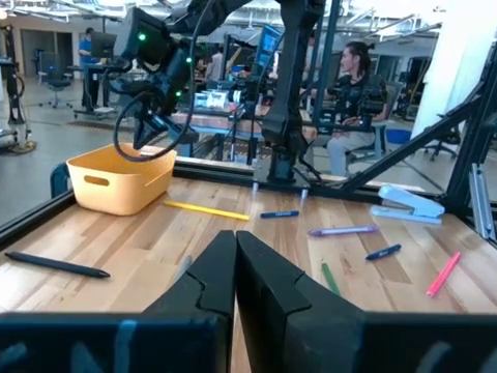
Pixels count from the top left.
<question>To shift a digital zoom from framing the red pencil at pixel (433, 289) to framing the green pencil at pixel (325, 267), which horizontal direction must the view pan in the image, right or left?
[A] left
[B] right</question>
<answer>A</answer>
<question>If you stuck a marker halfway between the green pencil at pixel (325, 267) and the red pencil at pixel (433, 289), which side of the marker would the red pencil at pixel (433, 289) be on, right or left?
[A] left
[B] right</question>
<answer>B</answer>
